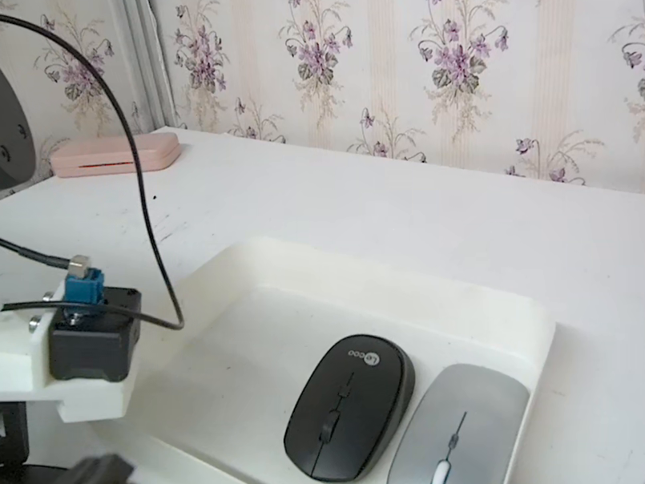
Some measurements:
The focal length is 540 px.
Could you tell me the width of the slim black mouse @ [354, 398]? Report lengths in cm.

5.8 cm

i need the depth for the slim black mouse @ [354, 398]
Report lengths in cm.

31.6 cm

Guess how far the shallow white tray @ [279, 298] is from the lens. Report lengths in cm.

45.2 cm

